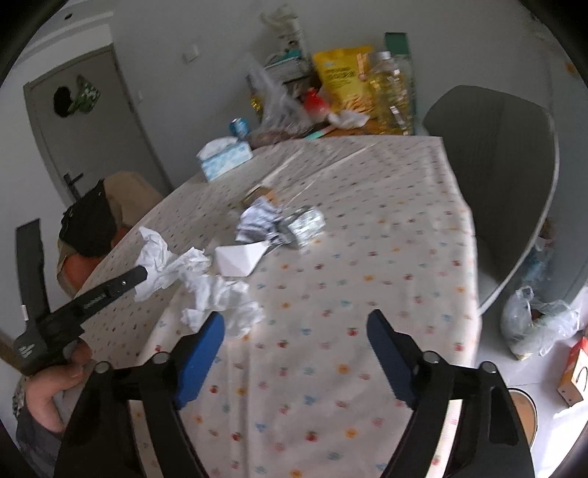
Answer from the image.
nearest to cam (the point at x=432, y=266|the silvery foil wrapper at pixel x=304, y=224) - The point at x=432, y=266
the silvery foil wrapper at pixel x=304, y=224 distance from the point at x=432, y=266 - 14.2 centimetres
distance from camera to the point at x=381, y=378 - 13.3 centimetres
the point at x=115, y=162 z distance from camera - 123.9 centimetres
